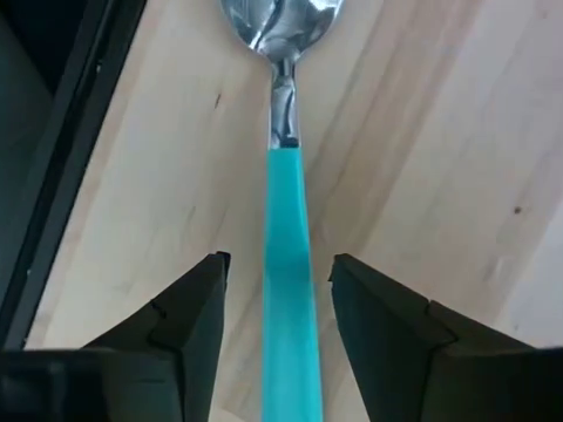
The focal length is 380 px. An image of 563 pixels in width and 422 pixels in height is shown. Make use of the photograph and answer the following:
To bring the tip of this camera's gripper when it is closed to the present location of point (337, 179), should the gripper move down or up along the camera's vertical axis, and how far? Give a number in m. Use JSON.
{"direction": "up", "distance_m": 0.029}

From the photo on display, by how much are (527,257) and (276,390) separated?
0.086m

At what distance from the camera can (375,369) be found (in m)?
0.082

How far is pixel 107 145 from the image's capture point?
0.130 metres

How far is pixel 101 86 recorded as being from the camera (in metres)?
0.127

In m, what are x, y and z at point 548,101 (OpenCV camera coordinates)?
(0.077, -0.032, 0.116)

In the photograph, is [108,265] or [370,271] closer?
[370,271]

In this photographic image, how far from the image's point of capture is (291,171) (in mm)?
115

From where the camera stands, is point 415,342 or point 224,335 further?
point 224,335

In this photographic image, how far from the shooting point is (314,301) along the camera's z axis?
0.419 ft

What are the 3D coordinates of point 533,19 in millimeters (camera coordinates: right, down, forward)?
(72, -55, 114)

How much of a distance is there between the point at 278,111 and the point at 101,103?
0.063 m

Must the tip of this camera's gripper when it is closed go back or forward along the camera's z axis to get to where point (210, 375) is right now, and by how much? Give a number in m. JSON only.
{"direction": "back", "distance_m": 0.024}

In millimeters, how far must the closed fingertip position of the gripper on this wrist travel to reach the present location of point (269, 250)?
11

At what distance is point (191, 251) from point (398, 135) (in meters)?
0.077

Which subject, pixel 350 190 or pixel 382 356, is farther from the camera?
pixel 350 190

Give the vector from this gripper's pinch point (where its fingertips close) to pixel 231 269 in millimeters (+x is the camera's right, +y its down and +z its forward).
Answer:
(-19, 1, 20)

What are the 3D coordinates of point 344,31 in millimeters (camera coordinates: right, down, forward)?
(19, -56, 119)

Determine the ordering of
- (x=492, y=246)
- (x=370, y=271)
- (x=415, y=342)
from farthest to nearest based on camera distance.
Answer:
(x=492, y=246) → (x=370, y=271) → (x=415, y=342)

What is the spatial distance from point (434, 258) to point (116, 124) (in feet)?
0.374

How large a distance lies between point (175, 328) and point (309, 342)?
2.54 inches

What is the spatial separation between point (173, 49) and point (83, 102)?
3.7 centimetres

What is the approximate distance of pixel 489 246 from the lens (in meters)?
0.121

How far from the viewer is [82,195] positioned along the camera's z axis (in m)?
0.132

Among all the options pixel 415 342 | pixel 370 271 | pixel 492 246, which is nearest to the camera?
pixel 415 342

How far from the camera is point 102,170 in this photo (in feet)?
0.428

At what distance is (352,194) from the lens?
0.123 meters
